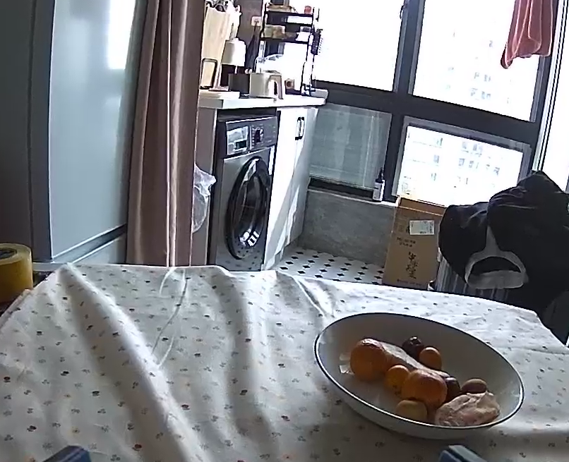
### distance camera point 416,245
2.690 m

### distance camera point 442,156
3.039 m

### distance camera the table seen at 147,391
0.421 m

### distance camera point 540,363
0.584 m

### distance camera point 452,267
1.453 m

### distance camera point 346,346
0.523 m

